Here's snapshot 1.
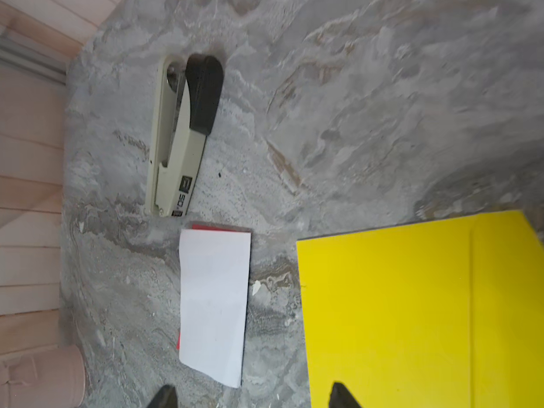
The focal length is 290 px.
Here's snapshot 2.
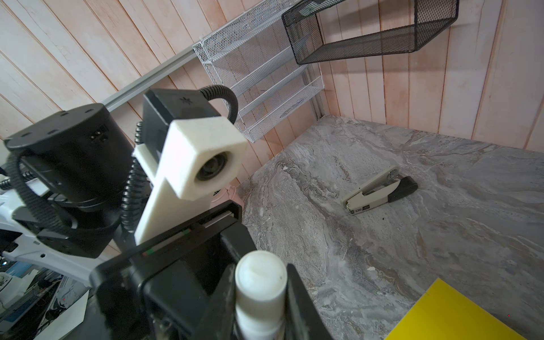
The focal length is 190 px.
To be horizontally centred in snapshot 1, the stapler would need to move right.
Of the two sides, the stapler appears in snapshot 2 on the right.
